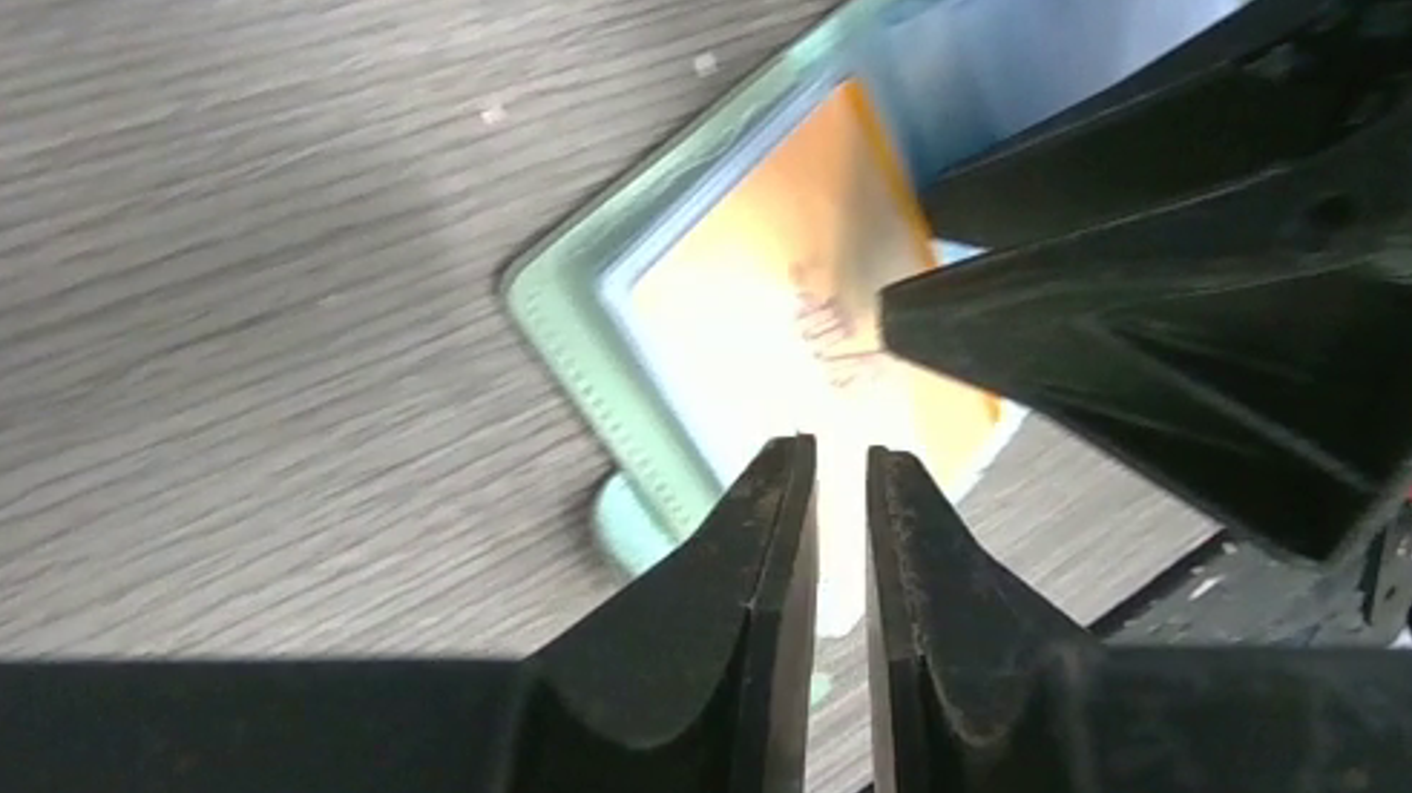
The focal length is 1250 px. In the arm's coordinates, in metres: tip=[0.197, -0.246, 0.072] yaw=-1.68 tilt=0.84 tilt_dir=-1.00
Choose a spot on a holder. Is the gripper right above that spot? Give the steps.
Holder: at (567, 294)
Spot straight below the gripper: (587, 324)
Error right in the image ≈ -0.003 m
Error up in the image ≈ 0.006 m
Image right, in the arm's axes = (cos(yaw), sin(yaw)) = (cos(-1.68), sin(-1.68)) = (-0.109, -0.994)
Image up, in the arm's axes = (-sin(yaw), cos(yaw)) = (0.994, -0.109)
Move = error right * image right + error up * image up = -0.003 * (-0.109, -0.994) + 0.006 * (0.994, -0.109) = (0.006, 0.002) m
Target = tip + move = (0.197, -0.246) + (0.006, 0.002) = (0.203, -0.244) m
Distance to move = sqrt(0.006^2 + 0.002^2) = 0.006 m
Lined up (within 0.02 m)? 0.006 < 0.02, so yes
